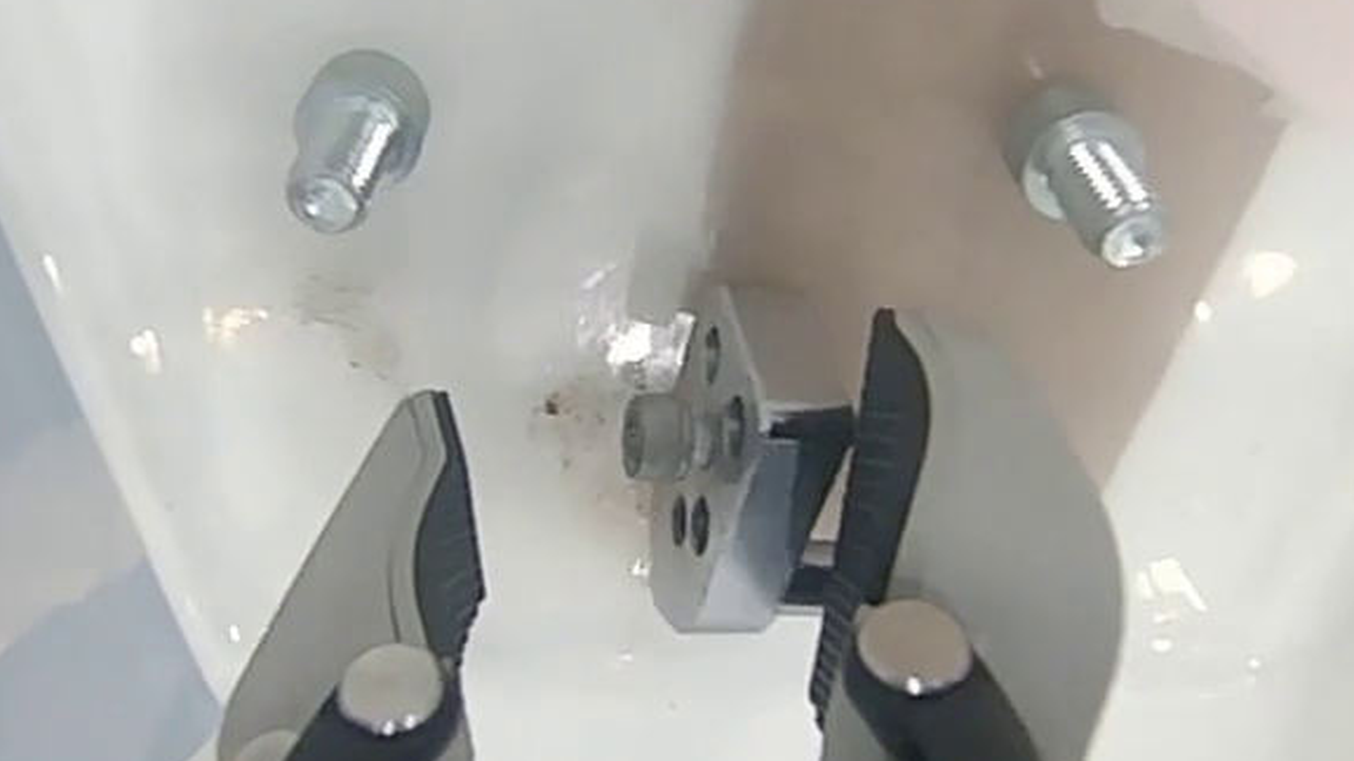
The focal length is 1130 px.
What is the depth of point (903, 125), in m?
0.120
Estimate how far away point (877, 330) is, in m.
0.117
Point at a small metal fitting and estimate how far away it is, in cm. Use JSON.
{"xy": [363, 116], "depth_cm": 11.3}
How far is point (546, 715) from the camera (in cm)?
18.5
